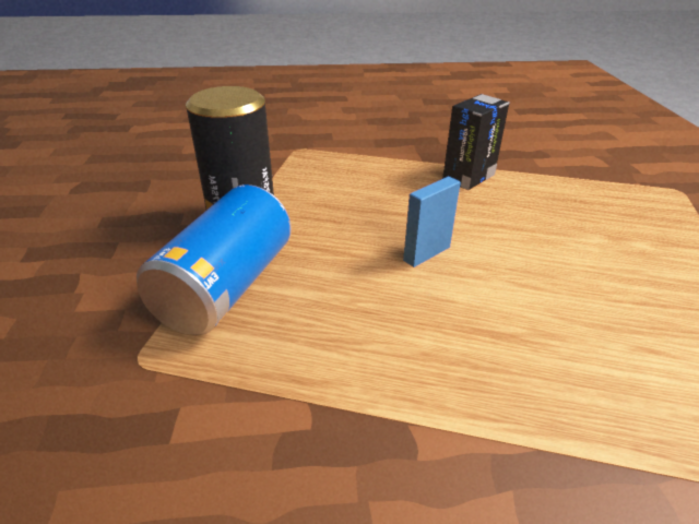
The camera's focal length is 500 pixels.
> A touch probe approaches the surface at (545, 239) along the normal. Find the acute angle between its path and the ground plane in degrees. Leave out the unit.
90
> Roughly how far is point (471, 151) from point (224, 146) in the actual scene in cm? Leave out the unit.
26
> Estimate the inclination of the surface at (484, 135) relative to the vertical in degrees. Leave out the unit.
0
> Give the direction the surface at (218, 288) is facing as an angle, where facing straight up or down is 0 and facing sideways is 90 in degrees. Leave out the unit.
70
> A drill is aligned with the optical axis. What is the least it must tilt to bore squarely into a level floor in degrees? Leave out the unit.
53
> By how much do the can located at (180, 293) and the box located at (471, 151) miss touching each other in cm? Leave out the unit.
21
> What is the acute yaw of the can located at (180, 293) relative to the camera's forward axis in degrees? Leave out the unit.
21
